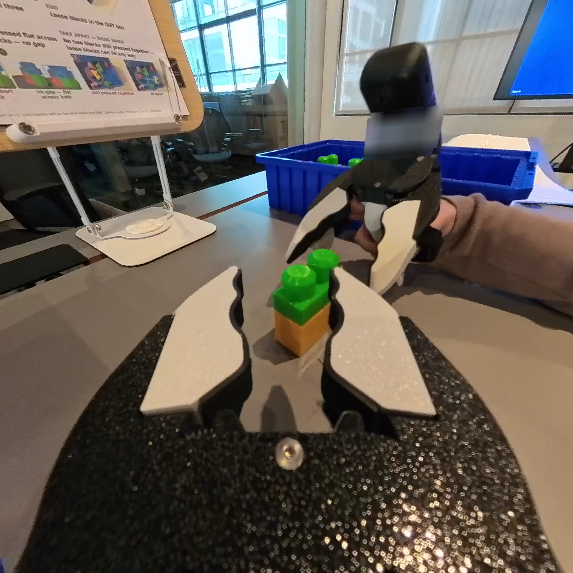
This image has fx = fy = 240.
The grey table seen at (93, 316): less than 10 centimetres from camera?
=> nope
Depth estimate for the monitor seen at (545, 46), please. [centimetres]
=> I'd estimate 163.4 centimetres.
does the surface at (389, 483) exceed 2 centimetres in distance from the camera
=> yep
What's the distance to the blue bin seen at (294, 183) from the camera position (centimetres)?
=> Approximately 44.9 centimetres.
The white stand seen at (110, 124) vs the green two-stud block seen at (299, 299): is the first one farther from the camera?
=> yep
How far away does the sleeved forearm seen at (496, 248) sit from the point where this was shot (centimetres)?
=> It's roughly 24.3 centimetres from the lens.
